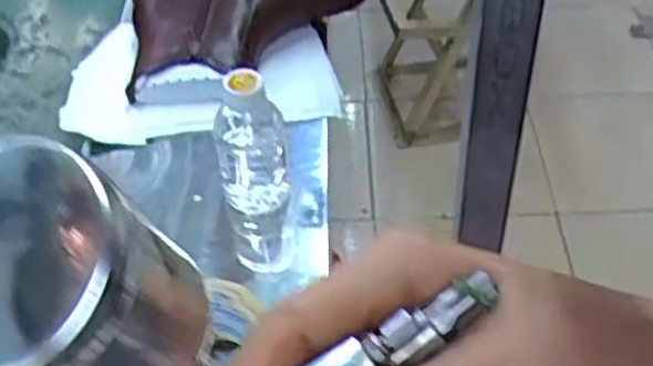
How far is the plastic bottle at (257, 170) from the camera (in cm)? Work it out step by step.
Edge pixels: (242, 67), (263, 272)
Real size ≈ 19.5 cm
Apparent size = √((263 - 242)² + (272 - 67)²) = 206 px
Focal length ≈ 790 px
Depth = focal length × real size / apparent size = 790 × 19.5 / 206 = 74.8 cm
